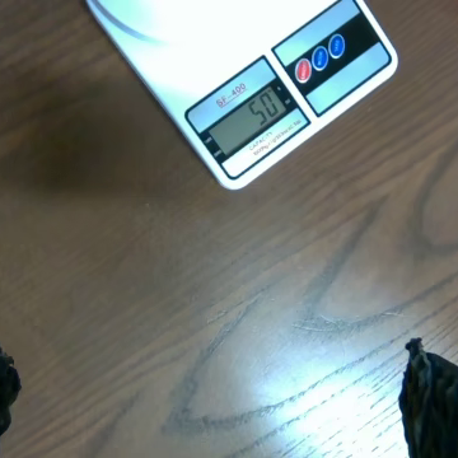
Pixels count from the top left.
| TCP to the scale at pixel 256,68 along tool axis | 220 mm |
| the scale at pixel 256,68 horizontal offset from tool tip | 29 mm to the right |
